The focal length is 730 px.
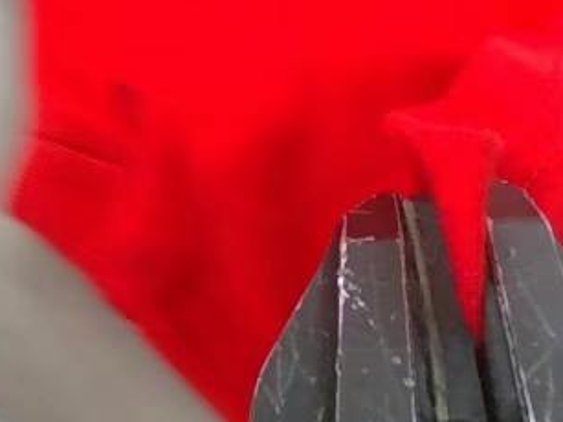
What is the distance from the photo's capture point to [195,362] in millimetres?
120

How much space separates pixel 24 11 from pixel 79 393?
73 mm

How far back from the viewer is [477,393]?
6.0 centimetres

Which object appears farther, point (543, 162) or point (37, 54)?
point (37, 54)

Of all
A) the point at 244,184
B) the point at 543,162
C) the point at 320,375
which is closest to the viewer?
the point at 320,375

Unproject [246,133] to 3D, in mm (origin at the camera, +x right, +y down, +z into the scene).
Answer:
(-6, -14, 128)

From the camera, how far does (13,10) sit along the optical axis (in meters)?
0.144

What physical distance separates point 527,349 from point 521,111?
0.162 feet

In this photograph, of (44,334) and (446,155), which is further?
(44,334)

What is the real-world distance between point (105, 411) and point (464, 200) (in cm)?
7.5

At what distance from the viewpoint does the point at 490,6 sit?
0.149 m

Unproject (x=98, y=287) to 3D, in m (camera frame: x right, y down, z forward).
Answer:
(-0.030, 0.012, 0.124)

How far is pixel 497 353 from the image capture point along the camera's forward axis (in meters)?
0.061

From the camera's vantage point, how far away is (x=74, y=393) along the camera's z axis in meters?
0.122

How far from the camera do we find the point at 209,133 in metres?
0.128

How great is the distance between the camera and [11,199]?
131 mm

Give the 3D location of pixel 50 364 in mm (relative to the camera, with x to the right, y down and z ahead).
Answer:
(-37, 25, 122)

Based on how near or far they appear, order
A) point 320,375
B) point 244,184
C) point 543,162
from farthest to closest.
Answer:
point 244,184
point 543,162
point 320,375

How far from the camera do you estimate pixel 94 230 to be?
0.123 m

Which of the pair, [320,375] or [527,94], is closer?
[320,375]

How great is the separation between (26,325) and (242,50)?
6.1cm
